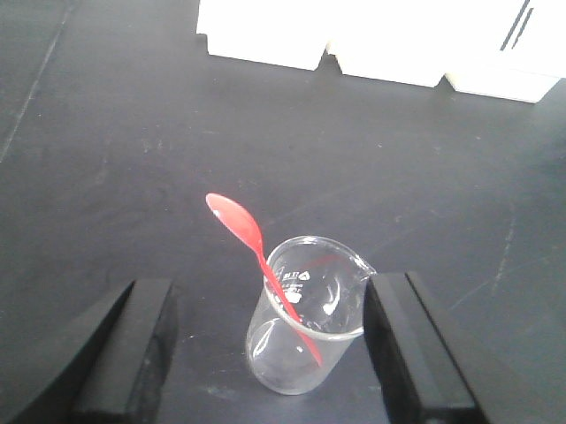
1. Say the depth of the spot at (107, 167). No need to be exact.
Approx. 13 inches
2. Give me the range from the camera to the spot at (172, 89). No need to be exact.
Approx. 16 inches
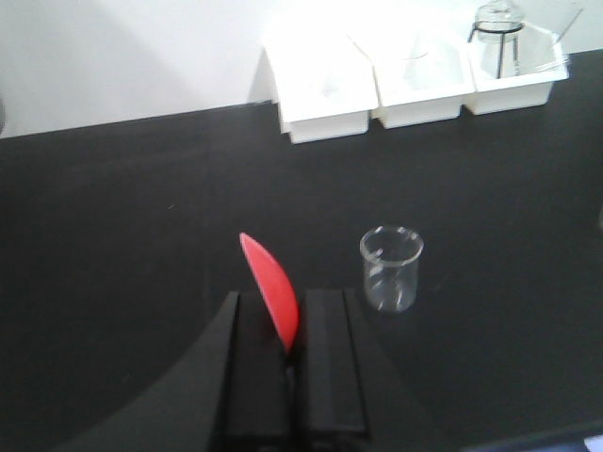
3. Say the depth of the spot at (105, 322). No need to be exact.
Approx. 19 inches
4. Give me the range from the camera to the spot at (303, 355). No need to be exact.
Approx. 4 inches
